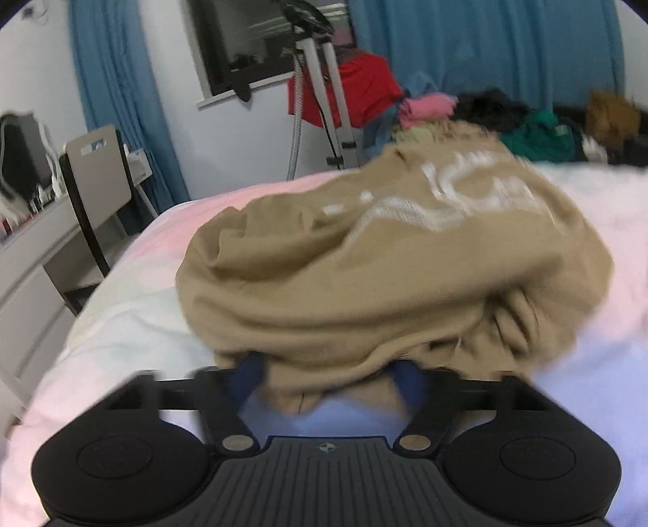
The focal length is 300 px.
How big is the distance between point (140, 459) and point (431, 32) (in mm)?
1464

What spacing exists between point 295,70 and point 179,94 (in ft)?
2.70

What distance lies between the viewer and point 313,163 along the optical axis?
1348 millimetres

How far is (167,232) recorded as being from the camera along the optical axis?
0.34m

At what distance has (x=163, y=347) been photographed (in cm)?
20.5

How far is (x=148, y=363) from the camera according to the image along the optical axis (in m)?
0.19

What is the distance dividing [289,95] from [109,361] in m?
1.09

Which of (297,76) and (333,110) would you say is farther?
(333,110)

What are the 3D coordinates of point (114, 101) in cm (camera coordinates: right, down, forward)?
(-108.3, -91.0, 103.6)

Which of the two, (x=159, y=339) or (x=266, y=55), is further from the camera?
(x=266, y=55)

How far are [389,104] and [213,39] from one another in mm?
1019

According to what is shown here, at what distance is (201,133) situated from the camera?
1.30 meters

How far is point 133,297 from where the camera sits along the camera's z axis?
25.6cm

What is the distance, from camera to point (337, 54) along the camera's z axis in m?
0.82

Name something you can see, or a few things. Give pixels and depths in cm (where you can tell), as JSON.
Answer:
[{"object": "tan garment", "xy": [385, 264]}, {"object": "bed", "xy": [122, 324], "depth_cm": 22.8}]

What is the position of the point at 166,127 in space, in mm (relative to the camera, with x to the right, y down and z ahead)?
(-840, -797, 1257)

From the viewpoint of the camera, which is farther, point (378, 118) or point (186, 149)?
point (186, 149)

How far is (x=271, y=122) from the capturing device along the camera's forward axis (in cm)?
126.4
